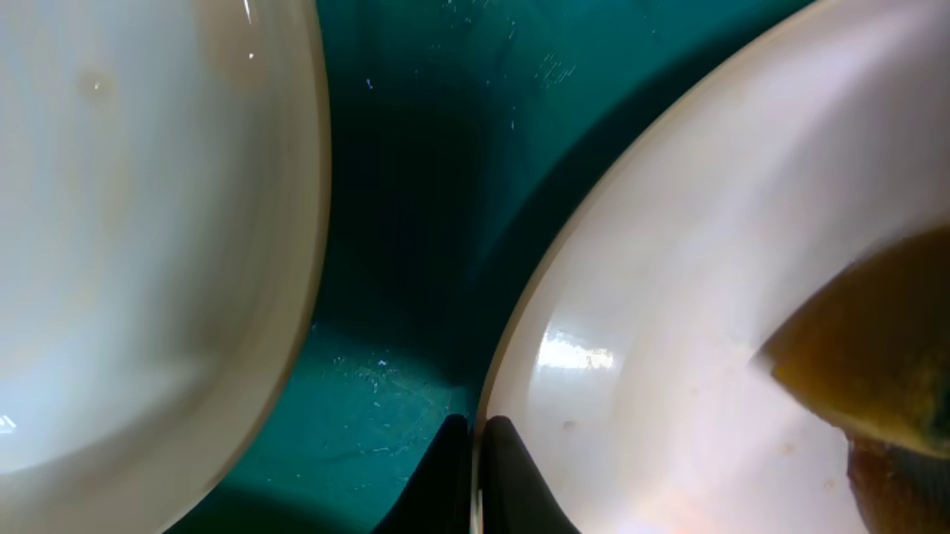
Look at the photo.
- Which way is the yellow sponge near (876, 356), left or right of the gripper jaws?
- right
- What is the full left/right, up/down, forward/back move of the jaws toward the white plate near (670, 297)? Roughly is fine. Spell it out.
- forty-two millimetres right / twenty-one millimetres up / nineteen millimetres forward
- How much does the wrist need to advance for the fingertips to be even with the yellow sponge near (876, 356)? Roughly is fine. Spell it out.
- fourteen millimetres
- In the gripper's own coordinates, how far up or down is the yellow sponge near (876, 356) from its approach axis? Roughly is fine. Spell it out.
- ten millimetres up
